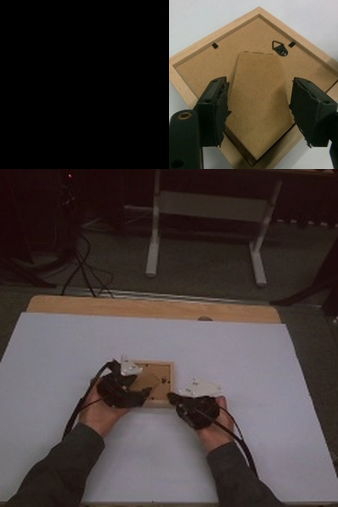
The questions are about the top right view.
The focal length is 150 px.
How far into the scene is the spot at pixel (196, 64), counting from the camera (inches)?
In this image, the depth of the spot at pixel (196, 64) is roughly 5.2 inches.
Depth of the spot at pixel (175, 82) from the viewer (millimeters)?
Seen from the camera, the spot at pixel (175, 82) lies at a depth of 119 millimeters.
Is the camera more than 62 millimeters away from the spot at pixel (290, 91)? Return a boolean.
True
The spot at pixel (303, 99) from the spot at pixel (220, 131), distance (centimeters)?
The distance separating the spot at pixel (303, 99) and the spot at pixel (220, 131) is roughly 4.5 centimeters.
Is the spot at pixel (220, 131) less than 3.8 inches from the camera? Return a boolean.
True
